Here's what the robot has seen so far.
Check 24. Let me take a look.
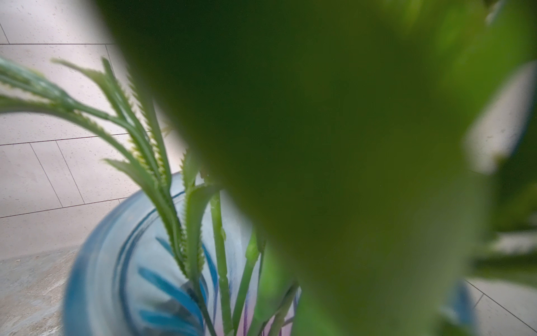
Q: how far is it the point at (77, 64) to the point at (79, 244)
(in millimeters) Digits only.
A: 316
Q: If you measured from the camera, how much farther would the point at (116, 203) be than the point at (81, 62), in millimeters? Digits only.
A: 78
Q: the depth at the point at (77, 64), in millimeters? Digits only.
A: 306
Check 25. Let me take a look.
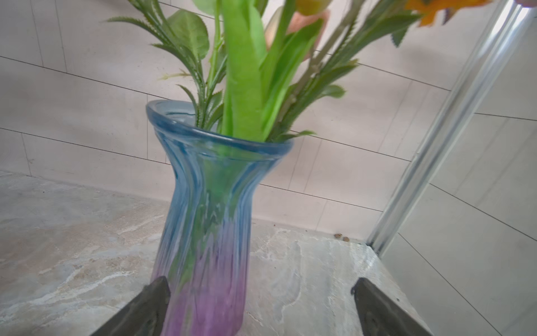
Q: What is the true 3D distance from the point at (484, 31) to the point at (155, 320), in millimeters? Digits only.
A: 539
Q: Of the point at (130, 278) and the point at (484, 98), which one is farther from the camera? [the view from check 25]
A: point at (484, 98)
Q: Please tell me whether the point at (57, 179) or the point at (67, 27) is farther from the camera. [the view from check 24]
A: point at (57, 179)
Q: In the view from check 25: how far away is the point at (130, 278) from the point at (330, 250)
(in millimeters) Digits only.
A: 353
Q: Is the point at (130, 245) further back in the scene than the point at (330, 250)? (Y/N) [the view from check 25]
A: N.
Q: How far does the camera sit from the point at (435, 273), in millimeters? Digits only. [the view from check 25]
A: 343
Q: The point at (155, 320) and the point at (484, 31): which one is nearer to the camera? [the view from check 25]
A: point at (155, 320)
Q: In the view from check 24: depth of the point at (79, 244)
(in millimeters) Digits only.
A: 380
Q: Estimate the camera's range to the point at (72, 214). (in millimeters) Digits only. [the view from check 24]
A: 365
